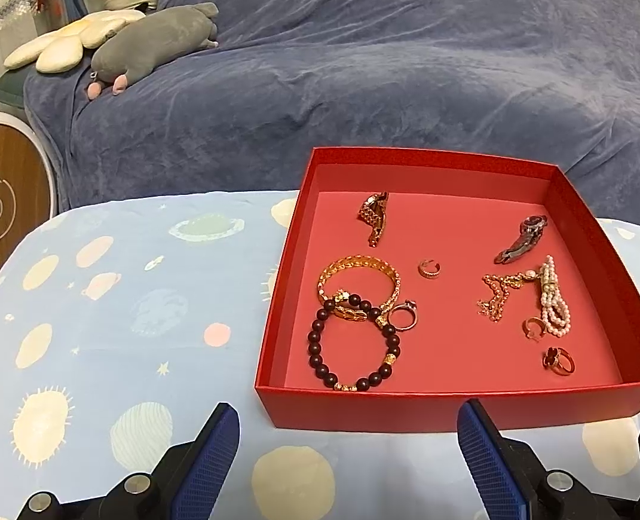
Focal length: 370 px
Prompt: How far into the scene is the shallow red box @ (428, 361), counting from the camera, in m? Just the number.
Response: 0.22

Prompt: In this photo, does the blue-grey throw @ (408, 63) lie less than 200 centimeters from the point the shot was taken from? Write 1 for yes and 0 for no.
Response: 1

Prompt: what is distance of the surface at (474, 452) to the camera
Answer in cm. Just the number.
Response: 9

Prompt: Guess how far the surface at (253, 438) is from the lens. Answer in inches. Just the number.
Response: 7

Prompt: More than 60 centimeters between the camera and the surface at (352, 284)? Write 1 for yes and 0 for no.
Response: 0

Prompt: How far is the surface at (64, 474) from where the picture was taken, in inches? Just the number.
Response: 7

